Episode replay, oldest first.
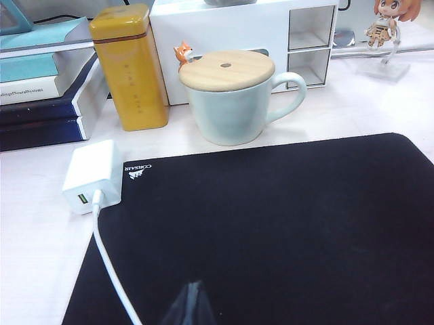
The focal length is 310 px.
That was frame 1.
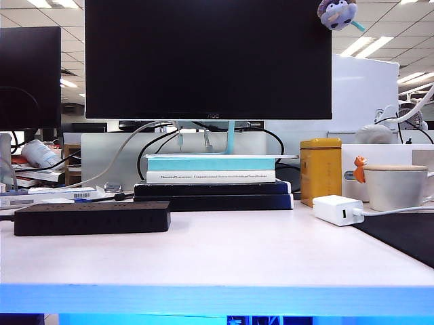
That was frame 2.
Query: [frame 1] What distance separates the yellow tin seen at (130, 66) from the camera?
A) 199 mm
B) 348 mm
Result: B) 348 mm
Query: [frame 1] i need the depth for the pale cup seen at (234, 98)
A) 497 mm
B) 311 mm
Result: B) 311 mm
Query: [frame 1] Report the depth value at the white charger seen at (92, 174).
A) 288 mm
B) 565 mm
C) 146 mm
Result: A) 288 mm
